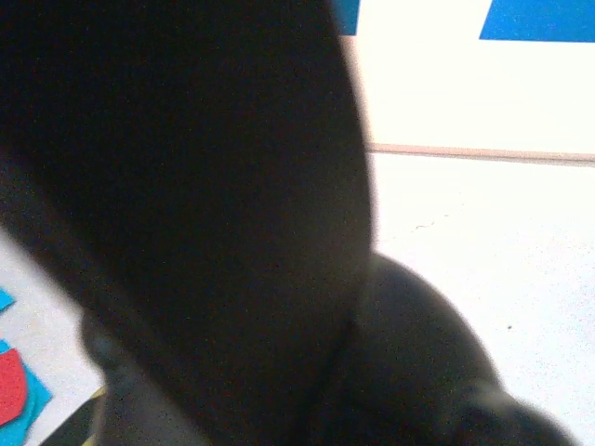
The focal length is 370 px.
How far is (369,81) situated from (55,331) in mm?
389

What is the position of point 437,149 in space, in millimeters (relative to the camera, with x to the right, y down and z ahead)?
(181, -94, 465)

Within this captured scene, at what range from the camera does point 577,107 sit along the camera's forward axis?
16.31 inches

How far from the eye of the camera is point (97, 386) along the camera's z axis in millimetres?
261

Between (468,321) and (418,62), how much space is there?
270mm

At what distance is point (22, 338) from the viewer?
287 mm

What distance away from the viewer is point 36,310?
11.94 inches

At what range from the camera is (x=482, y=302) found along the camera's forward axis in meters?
0.310

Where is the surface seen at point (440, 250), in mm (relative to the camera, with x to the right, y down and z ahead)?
(139, 26, 350)

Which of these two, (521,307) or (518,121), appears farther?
(518,121)

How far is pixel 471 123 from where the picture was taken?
0.437 metres

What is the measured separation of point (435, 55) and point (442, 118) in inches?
3.08

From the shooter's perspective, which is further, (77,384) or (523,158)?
(523,158)

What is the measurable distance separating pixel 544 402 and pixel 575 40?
347 millimetres

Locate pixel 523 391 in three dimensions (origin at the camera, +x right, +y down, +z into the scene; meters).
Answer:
(0.164, 0.122, 0.260)

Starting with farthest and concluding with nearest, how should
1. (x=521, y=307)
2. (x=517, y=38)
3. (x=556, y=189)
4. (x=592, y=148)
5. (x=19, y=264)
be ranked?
(x=592, y=148), (x=556, y=189), (x=517, y=38), (x=19, y=264), (x=521, y=307)

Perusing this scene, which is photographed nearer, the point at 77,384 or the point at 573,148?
the point at 77,384

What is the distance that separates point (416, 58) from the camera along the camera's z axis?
1.272ft

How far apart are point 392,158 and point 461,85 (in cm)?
10.8

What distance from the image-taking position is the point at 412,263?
0.339 metres

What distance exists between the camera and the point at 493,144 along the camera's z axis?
1.494 feet

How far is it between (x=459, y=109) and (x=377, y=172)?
0.397 feet

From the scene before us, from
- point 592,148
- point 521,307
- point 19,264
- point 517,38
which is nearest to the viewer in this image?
point 521,307
